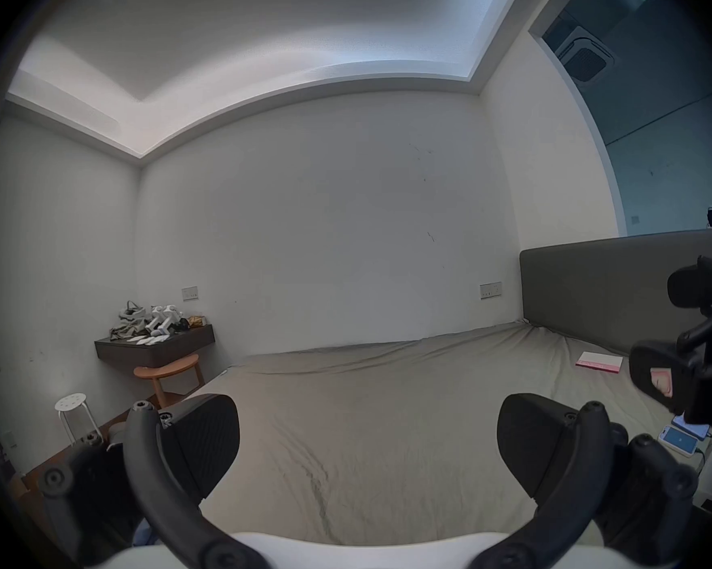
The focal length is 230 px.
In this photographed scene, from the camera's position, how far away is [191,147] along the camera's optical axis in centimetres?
144.5

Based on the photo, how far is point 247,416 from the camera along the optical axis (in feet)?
2.37

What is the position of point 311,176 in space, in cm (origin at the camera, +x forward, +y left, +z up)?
(141.5, 30.7, 71.9)

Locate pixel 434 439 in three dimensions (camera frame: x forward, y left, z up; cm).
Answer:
(51.7, -21.0, -43.1)

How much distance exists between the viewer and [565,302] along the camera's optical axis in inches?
35.41

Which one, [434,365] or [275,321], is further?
[275,321]

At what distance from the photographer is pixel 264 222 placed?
4.742 ft

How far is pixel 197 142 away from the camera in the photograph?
144.1 centimetres

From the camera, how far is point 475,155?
1349 millimetres

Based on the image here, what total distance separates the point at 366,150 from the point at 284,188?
61.0 cm

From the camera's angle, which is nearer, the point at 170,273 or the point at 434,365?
the point at 434,365

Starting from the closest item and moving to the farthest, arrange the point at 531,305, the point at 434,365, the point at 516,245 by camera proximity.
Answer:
the point at 434,365, the point at 531,305, the point at 516,245

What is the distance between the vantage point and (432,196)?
1.38 metres

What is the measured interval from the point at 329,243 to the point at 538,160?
1443mm

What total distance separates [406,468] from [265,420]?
0.52 m

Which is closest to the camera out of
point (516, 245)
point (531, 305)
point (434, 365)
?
point (434, 365)

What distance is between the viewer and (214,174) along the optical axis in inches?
57.00

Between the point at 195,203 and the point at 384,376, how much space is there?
1.81m

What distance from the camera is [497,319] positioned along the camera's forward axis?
1.39m

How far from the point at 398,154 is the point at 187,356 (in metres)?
1.90

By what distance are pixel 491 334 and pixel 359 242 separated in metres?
1.01

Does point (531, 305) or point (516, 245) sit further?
point (516, 245)

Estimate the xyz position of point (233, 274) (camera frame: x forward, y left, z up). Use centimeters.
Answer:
(147.4, 86.1, 7.2)
